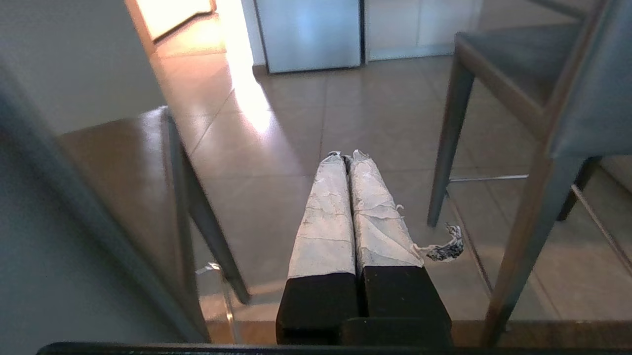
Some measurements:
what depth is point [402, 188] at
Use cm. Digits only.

115

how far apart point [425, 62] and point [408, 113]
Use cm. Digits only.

68

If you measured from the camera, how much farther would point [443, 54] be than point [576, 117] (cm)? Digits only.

176

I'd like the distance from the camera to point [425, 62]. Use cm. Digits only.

204

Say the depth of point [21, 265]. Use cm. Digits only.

13

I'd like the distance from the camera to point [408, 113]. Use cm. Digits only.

157

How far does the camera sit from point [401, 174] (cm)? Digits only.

121

